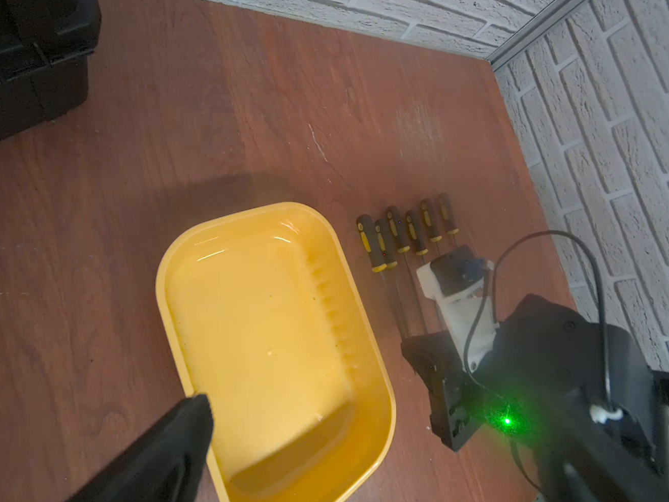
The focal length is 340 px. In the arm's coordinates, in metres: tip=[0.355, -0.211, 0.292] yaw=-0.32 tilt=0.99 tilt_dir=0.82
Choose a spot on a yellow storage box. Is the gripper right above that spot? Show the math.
Yellow storage box: pixel (273, 343)
Going straight down, the gripper lands at: (211, 375)
Error right in the picture ~ 0.054 m
Error up in the picture ~ 0.027 m
Picture right, in the arm's axes = (cos(yaw), sin(yaw)) = (cos(-0.32), sin(-0.32)) = (0.949, -0.315)
Picture up, in the arm's axes = (-sin(yaw), cos(yaw)) = (0.315, 0.949)
Move = error right * picture right + error up * picture up = 0.054 * (0.949, -0.315) + 0.027 * (0.315, 0.949) = (0.060, 0.009) m
Goal = tip + move = (0.355, -0.211) + (0.060, 0.009) = (0.415, -0.202) m
Distance to move = sqrt(0.060**2 + 0.009**2) = 0.061 m
Lined up (within 0.02 m)? 0.061 >= 0.02, so no
